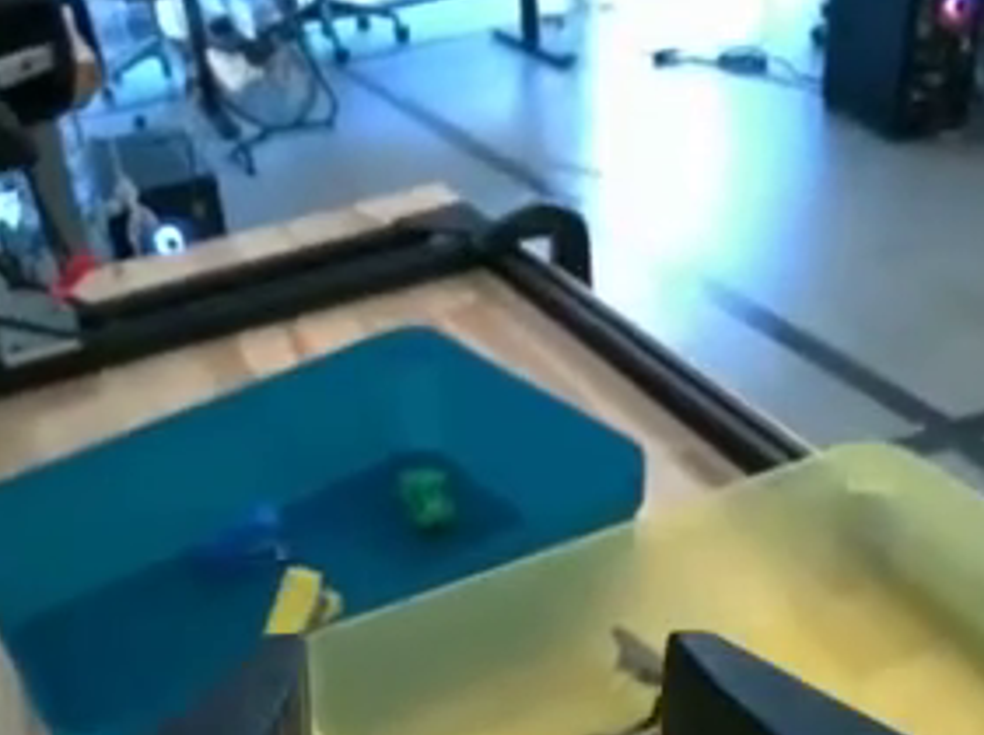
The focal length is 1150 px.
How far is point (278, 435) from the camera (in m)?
0.571
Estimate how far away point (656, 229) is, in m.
3.048
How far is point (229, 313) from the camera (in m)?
0.770
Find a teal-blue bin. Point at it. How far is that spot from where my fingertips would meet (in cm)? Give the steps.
Where the fingertips would meet: at (515, 702), depth: about 10.9 cm
Teal-blue bin: at (117, 558), depth: about 54.7 cm
Ahead = object depth - fingertip depth = 54.7 - 10.9 = 43.8 cm
Right of the fingertips: about -14.8 cm
Down from the fingertips: about 0.6 cm
Total distance = sqrt(ahead^2 + right^2 + down^2) = sqrt(43.8^2 + (-14.8)^2 + 0.6^2) = 46.2 cm
